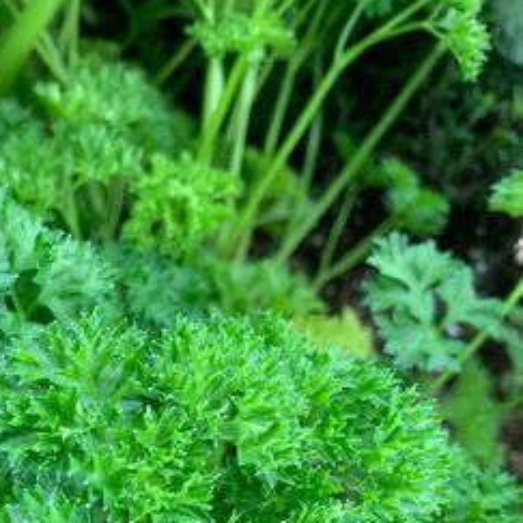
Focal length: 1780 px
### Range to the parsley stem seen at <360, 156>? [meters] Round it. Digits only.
0.50

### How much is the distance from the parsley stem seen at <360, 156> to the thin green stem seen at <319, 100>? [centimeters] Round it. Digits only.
5

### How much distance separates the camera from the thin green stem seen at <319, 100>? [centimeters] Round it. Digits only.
45

